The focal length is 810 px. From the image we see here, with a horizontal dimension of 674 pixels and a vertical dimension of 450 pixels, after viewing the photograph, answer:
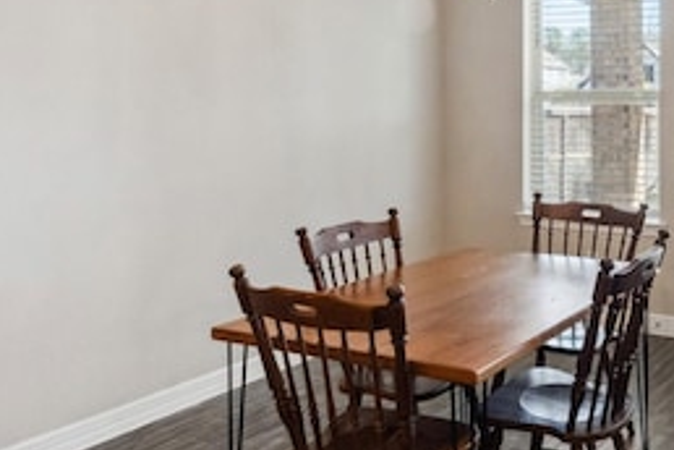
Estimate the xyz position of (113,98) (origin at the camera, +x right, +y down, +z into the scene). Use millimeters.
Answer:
(-882, -542, 3598)

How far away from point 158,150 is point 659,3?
107 inches

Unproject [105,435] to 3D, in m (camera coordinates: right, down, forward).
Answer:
(-0.87, 0.81, 3.71)

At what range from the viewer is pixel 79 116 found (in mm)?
3503

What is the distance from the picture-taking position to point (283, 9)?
4181mm

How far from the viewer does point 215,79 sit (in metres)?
3.95

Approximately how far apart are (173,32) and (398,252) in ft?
4.84

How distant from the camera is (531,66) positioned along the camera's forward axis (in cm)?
479

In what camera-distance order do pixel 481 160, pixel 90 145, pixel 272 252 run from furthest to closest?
pixel 481 160 > pixel 272 252 > pixel 90 145

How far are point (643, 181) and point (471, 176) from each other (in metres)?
1.14

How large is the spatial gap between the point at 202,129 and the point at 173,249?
0.55 meters

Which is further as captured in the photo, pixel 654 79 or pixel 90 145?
pixel 654 79

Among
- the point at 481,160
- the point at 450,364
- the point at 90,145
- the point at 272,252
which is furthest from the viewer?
the point at 481,160

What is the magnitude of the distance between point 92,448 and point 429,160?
246 cm

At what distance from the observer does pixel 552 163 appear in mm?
4821

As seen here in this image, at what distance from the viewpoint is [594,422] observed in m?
2.25

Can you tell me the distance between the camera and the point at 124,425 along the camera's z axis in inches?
149

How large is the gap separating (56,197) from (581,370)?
222 cm

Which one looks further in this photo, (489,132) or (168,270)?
(489,132)

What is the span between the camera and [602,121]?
4.56 m

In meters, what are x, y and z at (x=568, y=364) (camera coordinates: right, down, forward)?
(1.08, 0.65, 3.75)

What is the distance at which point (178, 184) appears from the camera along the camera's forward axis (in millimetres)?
3880

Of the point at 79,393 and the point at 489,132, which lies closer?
the point at 79,393
